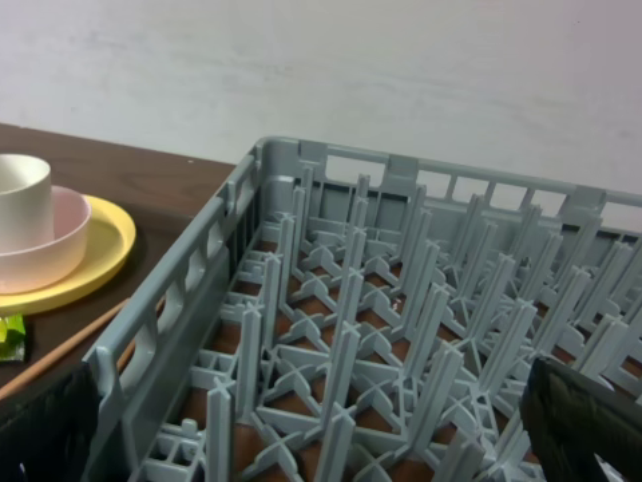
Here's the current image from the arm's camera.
| end effector tip to the pale pink bowl at pixel [16, 272] distance | 31.4 centimeters |
| depth at the white cup at pixel [16, 218] | 31.4 centimeters |
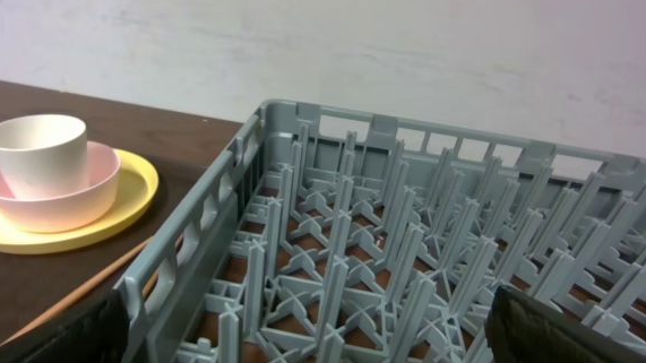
| end effector tip to the white cup at pixel [49, 171] distance | 30.6 centimeters |
| depth at the pale pink bowl at pixel [59, 214] | 32.4 centimeters |
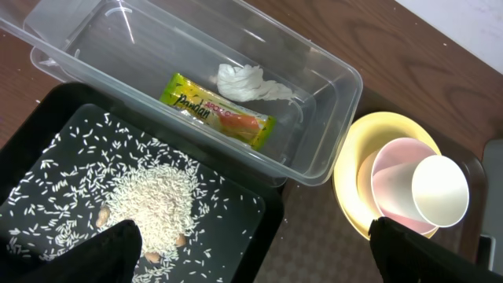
| end effector tip to the yellow plate at pixel [380, 126] distance | 33.1 centimeters |
| depth at the yellow-green wrapper at pixel [245, 125] | 31.0 centimeters |
